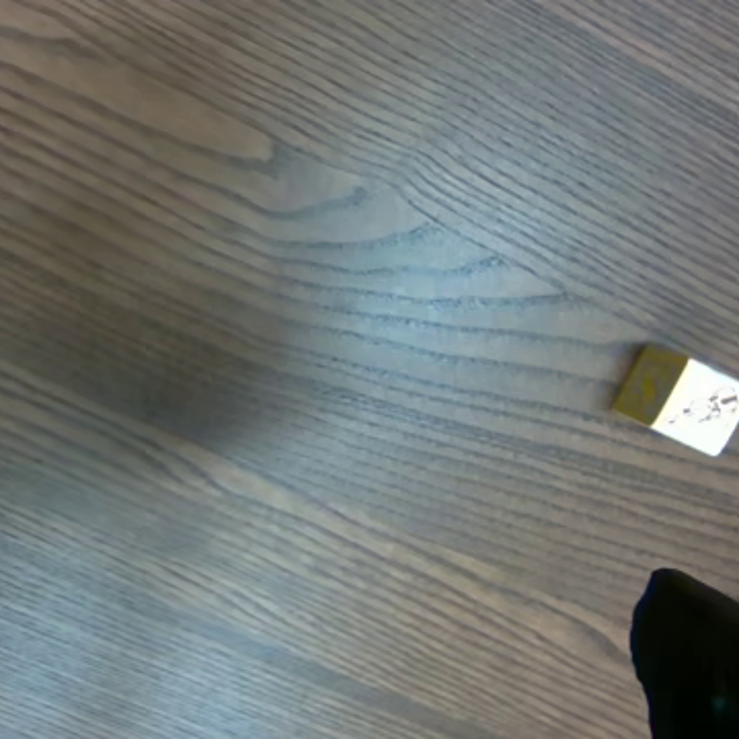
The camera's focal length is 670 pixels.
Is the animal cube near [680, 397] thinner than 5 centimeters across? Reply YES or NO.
YES

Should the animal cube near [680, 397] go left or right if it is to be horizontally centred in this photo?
left

